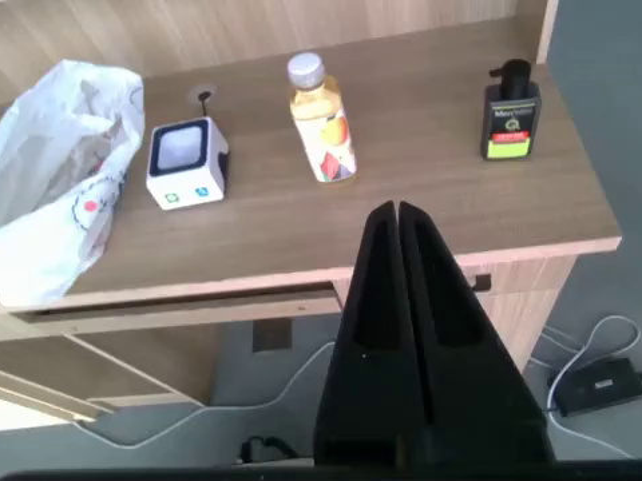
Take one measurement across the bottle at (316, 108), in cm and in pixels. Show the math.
Actual span: about 17.3 cm
Edge pixels: (303, 53), (335, 181)
Span in pixels = sqrt((335 - 303)^2 + (181 - 53)^2) = 132 px
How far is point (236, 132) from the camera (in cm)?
71.7
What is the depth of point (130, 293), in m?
0.586
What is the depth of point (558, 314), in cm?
121.5
